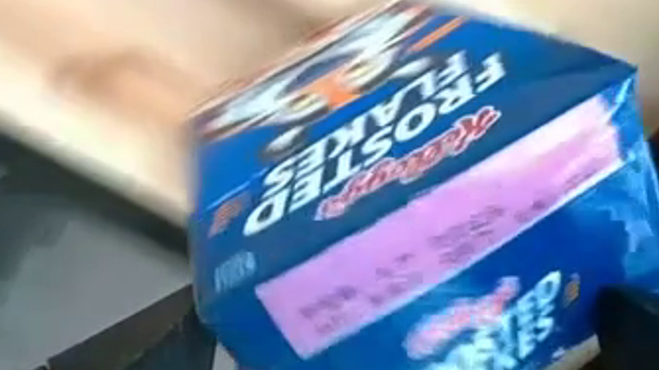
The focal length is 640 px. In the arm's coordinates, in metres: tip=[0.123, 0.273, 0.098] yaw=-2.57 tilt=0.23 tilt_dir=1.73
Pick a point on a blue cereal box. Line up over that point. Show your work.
Blue cereal box: at (433, 306)
Going straight down, the gripper lands at: (420, 305)
Offset right in the picture ≈ 0.001 m
Offset up in the picture ≈ 0.010 m
Picture right, in the arm's axes = (cos(yaw), sin(yaw)) = (cos(-2.57), sin(-2.57)) = (-0.841, -0.541)
Picture up, in the arm's axes = (-sin(yaw), cos(yaw)) = (0.541, -0.841)
Move = offset right × picture right + offset up × picture up = 0.001 × (-0.841, -0.541) + 0.010 × (0.541, -0.841) = (0.005, -0.009) m
Goal = tip + move = (0.123, 0.273) + (0.005, -0.009) = (0.128, 0.264) m
Length of the move = √(0.005² + (-0.009)²) = 0.010 m
Lined up before the move (within 0.02 m)? 0.010 < 0.02, so yes
